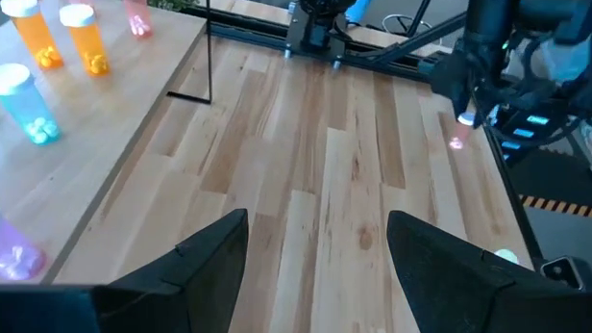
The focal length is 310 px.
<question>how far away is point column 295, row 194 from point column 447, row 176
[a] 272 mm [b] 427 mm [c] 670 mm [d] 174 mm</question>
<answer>[a]</answer>
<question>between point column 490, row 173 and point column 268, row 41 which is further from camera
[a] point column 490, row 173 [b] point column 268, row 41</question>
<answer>[b]</answer>
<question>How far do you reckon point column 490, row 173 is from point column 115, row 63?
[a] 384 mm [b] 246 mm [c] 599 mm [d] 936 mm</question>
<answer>[c]</answer>
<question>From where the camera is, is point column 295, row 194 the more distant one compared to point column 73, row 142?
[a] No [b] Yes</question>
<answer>[b]</answer>
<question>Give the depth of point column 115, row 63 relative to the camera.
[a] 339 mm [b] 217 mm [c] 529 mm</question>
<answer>[a]</answer>
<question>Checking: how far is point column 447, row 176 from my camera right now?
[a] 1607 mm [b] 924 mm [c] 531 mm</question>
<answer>[c]</answer>
